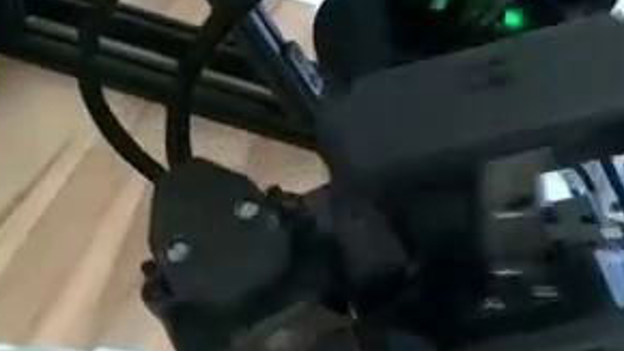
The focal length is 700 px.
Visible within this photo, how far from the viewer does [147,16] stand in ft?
1.713

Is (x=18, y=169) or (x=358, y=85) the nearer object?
(x=358, y=85)

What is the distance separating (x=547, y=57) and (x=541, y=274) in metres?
0.053

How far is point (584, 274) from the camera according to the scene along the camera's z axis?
13.7 cm

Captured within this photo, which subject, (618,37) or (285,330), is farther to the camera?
(285,330)

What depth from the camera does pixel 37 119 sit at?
1.461ft

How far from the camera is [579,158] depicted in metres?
0.105

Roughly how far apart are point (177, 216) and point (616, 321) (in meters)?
0.098

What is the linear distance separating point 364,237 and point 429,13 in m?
0.068

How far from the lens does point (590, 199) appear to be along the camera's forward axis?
0.149 metres

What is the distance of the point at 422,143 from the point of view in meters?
0.098

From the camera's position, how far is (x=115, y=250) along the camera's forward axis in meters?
0.380

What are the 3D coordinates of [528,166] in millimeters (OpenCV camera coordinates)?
(33, -1, 105)

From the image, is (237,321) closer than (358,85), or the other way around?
(358,85)

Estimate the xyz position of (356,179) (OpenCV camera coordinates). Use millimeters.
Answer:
(6, 1, 99)

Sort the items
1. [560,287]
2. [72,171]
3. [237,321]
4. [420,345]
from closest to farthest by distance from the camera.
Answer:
[420,345] < [560,287] < [237,321] < [72,171]

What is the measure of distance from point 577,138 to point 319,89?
36.4 centimetres

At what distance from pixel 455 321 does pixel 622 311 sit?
0.032 metres

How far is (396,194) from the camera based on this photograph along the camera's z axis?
4.17 inches

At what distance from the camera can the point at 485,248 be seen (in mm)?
129

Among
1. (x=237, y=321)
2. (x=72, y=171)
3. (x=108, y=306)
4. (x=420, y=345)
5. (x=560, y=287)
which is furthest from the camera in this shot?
(x=72, y=171)

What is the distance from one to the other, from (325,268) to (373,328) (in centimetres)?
1.8

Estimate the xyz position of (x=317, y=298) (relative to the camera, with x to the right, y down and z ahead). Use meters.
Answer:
(0.001, 0.030, 0.169)
